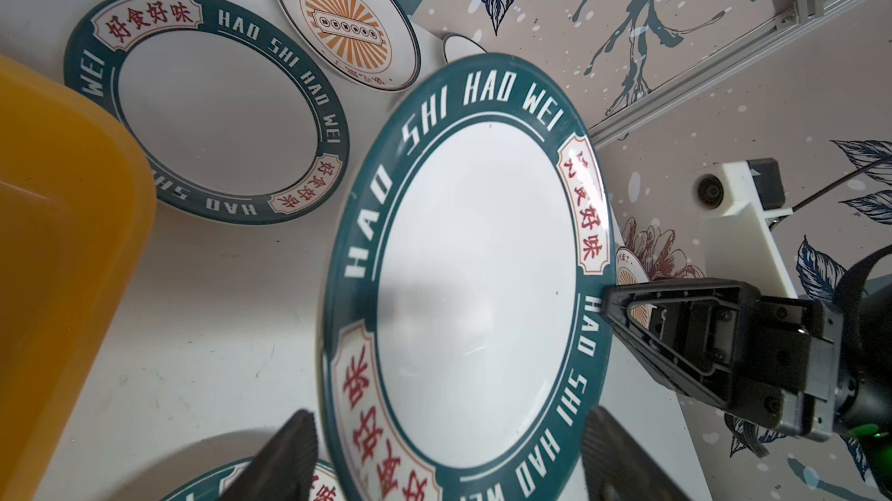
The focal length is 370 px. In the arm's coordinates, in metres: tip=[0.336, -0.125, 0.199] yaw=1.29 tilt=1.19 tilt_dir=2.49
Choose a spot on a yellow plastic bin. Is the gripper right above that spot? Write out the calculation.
Yellow plastic bin: at (39, 186)
Where the gripper would land: (389, 434)
Error right in the picture ~ -0.122 m
Error up in the picture ~ 0.106 m
Picture right, in the arm's axes = (cos(yaw), sin(yaw)) = (cos(1.29), sin(1.29)) = (0.277, 0.961)
Picture up, in the arm's axes = (-sin(yaw), cos(yaw)) = (-0.961, 0.277)
Move = error right * picture right + error up * picture up = -0.122 * (0.277, 0.961) + 0.106 * (-0.961, 0.277) = (-0.136, -0.088) m
New position = tip + move = (0.336, -0.125) + (-0.136, -0.088) = (0.200, -0.213) m
Distance to move = sqrt((-0.136)**2 + (-0.088)**2) = 0.162 m
Lined up (within 0.02 m)? 0.162 >= 0.02, so no
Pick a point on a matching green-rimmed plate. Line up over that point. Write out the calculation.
Matching green-rimmed plate: at (225, 102)
Where the gripper would land: (389, 434)
Error right in the picture ~ -0.065 m
Error up in the picture ~ 0.211 m
Picture right, in the arm's axes = (cos(yaw), sin(yaw)) = (cos(1.29), sin(1.29)) = (0.277, 0.961)
Picture up, in the arm's axes = (-sin(yaw), cos(yaw)) = (-0.961, 0.277)
Move = error right * picture right + error up * picture up = -0.065 * (0.277, 0.961) + 0.211 * (-0.961, 0.277) = (-0.221, -0.004) m
New position = tip + move = (0.336, -0.125) + (-0.221, -0.004) = (0.115, -0.129) m
Distance to move = sqrt((-0.221)**2 + (-0.004)**2) = 0.221 m
Already lined up (within 0.02 m)? 0.221 >= 0.02, so no
